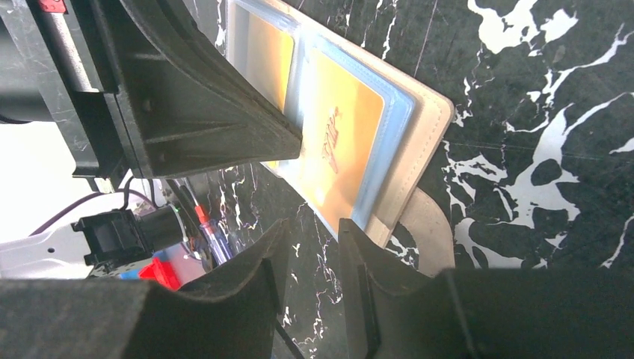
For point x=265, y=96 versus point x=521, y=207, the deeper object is point x=265, y=96.
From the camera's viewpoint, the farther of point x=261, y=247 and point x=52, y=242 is point x=52, y=242.
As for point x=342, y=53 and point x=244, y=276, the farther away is point x=342, y=53.
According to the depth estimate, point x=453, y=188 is 5 in from the camera.
